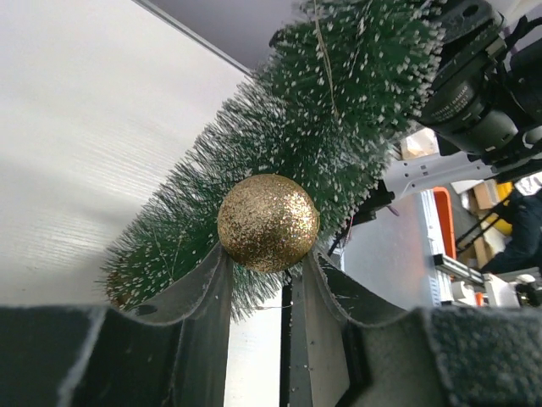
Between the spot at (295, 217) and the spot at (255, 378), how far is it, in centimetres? 37.3 centimetres.
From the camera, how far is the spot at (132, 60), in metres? 0.463 metres.
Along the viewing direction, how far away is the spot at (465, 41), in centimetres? 20.1 centimetres.
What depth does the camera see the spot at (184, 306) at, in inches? 3.0 inches.
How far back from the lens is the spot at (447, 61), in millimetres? 212 millimetres.
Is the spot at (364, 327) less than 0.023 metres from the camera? No.
